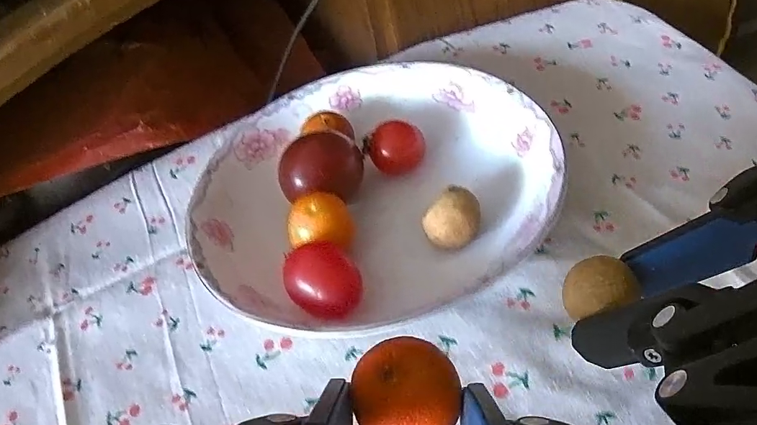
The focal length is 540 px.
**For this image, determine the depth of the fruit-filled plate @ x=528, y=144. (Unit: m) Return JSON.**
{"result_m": 0.25}

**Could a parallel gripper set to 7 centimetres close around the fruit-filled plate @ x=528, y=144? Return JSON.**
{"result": false}

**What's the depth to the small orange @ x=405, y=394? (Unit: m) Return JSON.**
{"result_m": 0.14}

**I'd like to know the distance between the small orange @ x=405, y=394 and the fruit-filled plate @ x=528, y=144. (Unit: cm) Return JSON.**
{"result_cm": 16}

